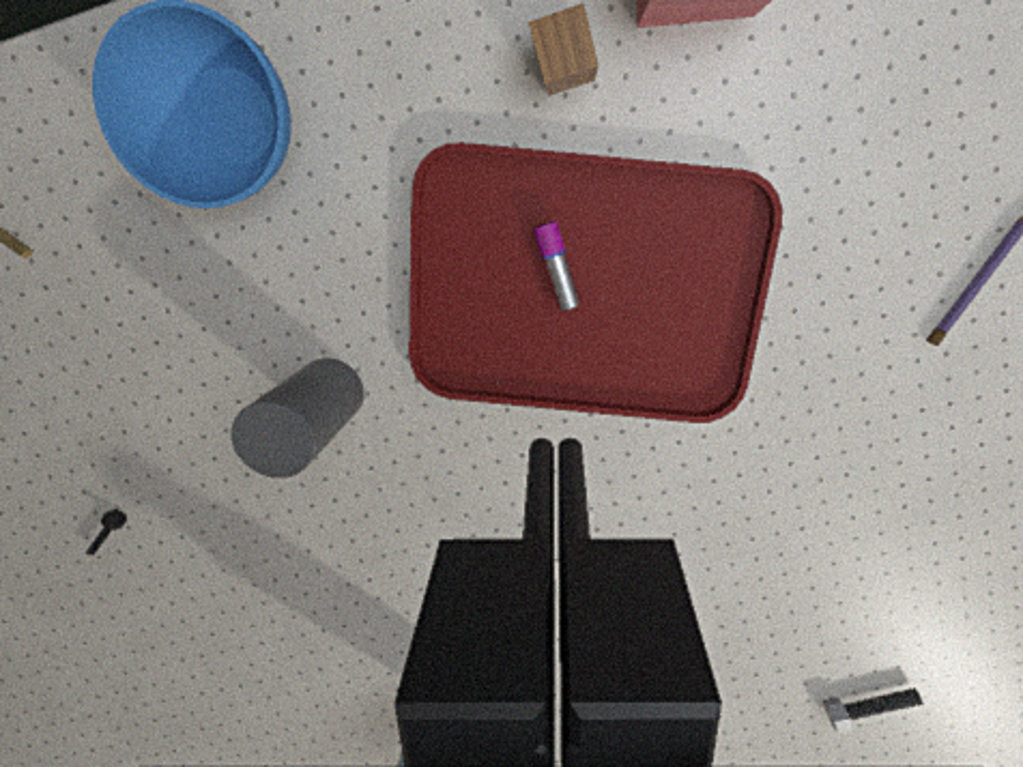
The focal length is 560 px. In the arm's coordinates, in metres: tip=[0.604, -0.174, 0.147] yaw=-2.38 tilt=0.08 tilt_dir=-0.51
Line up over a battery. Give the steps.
Battery: at (557, 265)
Where the gripper would land: (563, 293)
Offset right in the picture ~ -0.004 m
Offset up in the picture ~ 0.016 m
Picture right, in the arm's axes = (cos(yaw), sin(yaw)) = (cos(-2.38), sin(-2.38)) = (-0.724, -0.690)
Picture up, in the arm's axes = (-sin(yaw), cos(yaw)) = (0.690, -0.724)
Move = offset right * picture right + offset up * picture up = -0.004 * (-0.724, -0.690) + 0.016 * (0.690, -0.724) = (0.014, -0.009) m
Target = tip + move = (0.604, -0.174) + (0.014, -0.009) = (0.618, -0.183) m
Distance to move = sqrt(0.014**2 + (-0.009)**2) = 0.017 m
Lined up to begin with (within 0.02 m)? 0.017 < 0.02, so yes
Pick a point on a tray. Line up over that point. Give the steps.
Tray: at (632, 271)
Where the gripper would land: (563, 293)
Offset right in the picture ~ 0.041 m
Offset up in the picture ~ 0.011 m
Picture right, in the arm's axes = (cos(yaw), sin(yaw)) = (cos(-2.38), sin(-2.38)) = (-0.724, -0.690)
Picture up, in the arm's axes = (-sin(yaw), cos(yaw)) = (0.690, -0.724)
Move = offset right * picture right + offset up * picture up = 0.041 * (-0.724, -0.690) + 0.011 * (0.690, -0.724) = (-0.022, -0.036) m
Target = tip + move = (0.604, -0.174) + (-0.022, -0.036) = (0.582, -0.210) m
Distance to move = sqrt((-0.022)**2 + (-0.036)**2) = 0.042 m
Lined up to begin with (within 0.02 m)? 0.042 >= 0.02, so no
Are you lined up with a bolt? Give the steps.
Bolt: at (110, 525)
Where the gripper would land: (563, 293)
Offset right in the picture ~ -0.312 m
Offset up in the picture ~ -0.161 m
Picture right, in the arm's axes = (cos(yaw), sin(yaw)) = (cos(-2.38), sin(-2.38)) = (-0.724, -0.690)
Picture up, in the arm's axes = (-sin(yaw), cos(yaw)) = (0.690, -0.724)
Move = offset right * picture right + offset up * picture up = -0.312 * (-0.724, -0.690) + (-0.161) * (0.690, -0.724) = (0.115, 0.332) m
Target = tip + move = (0.604, -0.174) + (0.115, 0.332) = (0.719, 0.158) m
Distance to move = sqrt(0.115**2 + 0.332**2) = 0.351 m
Lined up (within 0.02 m)? 0.351 >= 0.02, so no
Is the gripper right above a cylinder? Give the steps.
Cylinder: at (297, 417)
Where the gripper would land: (563, 293)
Offset right in the picture ~ -0.137 m
Offset up in the picture ~ -0.053 m
Picture right, in the arm's axes = (cos(yaw), sin(yaw)) = (cos(-2.38), sin(-2.38)) = (-0.724, -0.690)
Picture up, in the arm's axes = (-sin(yaw), cos(yaw)) = (0.690, -0.724)
Move = offset right * picture right + offset up * picture up = -0.137 * (-0.724, -0.690) + (-0.053) * (0.690, -0.724) = (0.063, 0.133) m
Target = tip + move = (0.604, -0.174) + (0.063, 0.133) = (0.667, -0.041) m
Distance to move = sqrt(0.063**2 + 0.133**2) = 0.147 m
Lined up (within 0.02 m)? 0.147 >= 0.02, so no
